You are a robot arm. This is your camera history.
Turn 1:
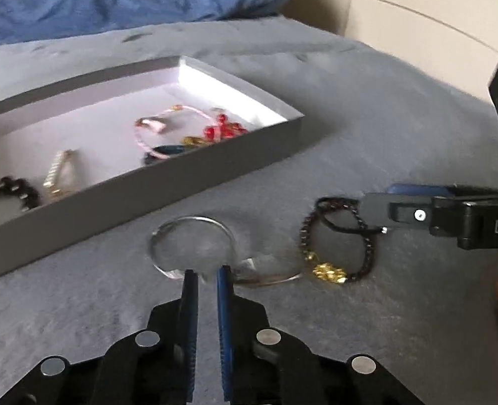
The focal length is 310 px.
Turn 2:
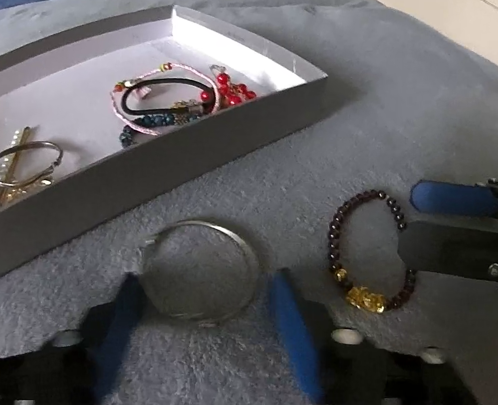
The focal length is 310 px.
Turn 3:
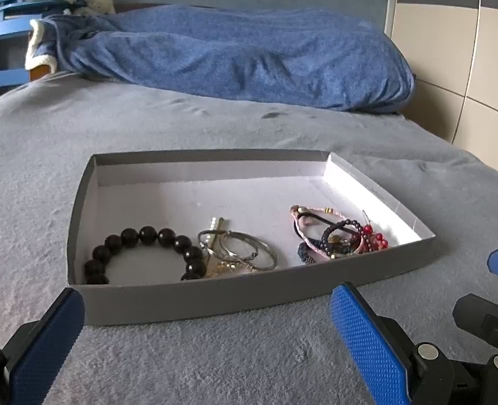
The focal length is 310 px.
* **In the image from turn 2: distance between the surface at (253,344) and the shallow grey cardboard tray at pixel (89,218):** 8.4 cm
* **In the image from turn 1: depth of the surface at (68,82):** 25.6 cm
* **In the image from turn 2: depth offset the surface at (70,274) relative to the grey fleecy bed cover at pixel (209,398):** 2.1 cm
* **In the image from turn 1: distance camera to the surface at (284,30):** 78.8 cm
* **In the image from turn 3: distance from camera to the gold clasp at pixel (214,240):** 24.5 cm
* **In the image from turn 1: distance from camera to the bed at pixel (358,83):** 46.6 cm
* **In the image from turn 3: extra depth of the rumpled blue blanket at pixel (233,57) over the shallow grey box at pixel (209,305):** 74.9 cm
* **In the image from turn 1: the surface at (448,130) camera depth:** 38.8 cm
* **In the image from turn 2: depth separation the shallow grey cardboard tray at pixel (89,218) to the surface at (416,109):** 13.1 cm
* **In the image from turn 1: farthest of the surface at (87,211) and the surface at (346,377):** the surface at (87,211)
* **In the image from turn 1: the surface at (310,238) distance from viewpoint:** 18.6 cm
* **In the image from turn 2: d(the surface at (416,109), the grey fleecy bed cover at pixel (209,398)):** 27.9 cm
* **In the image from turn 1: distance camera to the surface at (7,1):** 55.6 cm
